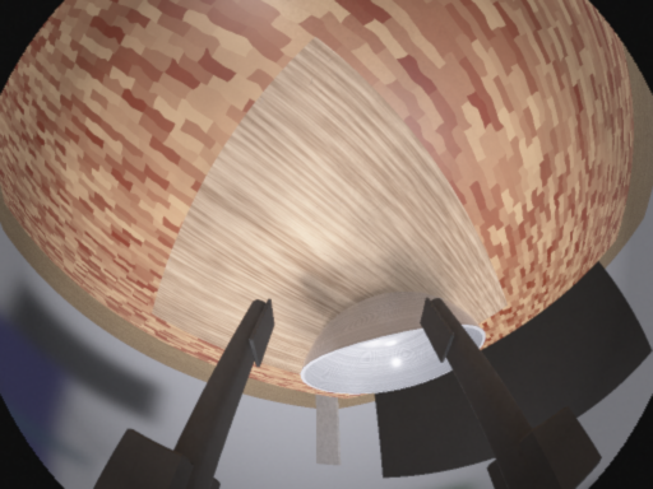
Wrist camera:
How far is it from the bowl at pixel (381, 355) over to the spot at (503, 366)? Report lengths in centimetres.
47.4
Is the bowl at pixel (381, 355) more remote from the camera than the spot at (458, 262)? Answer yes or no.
Yes
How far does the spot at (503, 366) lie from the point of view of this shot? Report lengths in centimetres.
41.1
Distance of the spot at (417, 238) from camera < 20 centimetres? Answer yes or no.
Yes
